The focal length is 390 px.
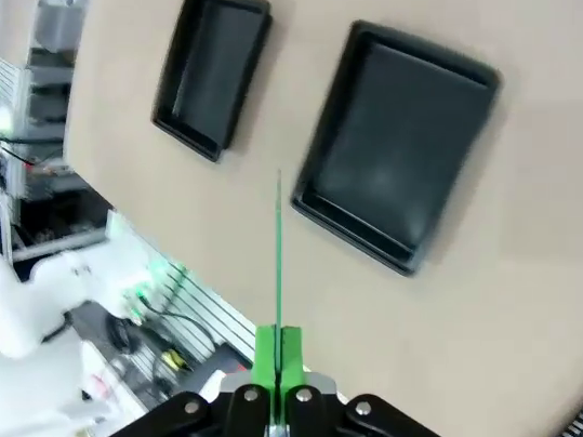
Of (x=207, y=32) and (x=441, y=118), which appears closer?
(x=441, y=118)

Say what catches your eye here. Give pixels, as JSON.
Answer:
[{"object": "BCB", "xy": [279, 246]}]

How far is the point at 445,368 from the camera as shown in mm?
342

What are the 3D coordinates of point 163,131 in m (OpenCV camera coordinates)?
(-0.181, -0.127, 0.525)

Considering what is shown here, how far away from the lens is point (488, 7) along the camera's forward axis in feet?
0.887

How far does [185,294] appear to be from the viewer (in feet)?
2.548

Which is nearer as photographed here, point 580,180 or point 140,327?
point 580,180

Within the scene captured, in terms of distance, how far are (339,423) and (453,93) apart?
295 mm

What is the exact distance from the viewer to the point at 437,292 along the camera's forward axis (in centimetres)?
33.9

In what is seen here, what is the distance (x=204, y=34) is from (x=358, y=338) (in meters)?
0.412

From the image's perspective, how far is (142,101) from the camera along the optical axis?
1.781 ft

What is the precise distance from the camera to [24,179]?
4.899ft

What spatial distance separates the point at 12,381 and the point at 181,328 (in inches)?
77.06

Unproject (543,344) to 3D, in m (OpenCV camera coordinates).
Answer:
(0.228, 0.108, 0.282)

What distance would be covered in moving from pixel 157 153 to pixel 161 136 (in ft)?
0.085

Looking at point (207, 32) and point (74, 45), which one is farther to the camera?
point (74, 45)

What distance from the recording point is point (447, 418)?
34.3 centimetres

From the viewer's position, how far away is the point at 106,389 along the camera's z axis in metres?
1.010
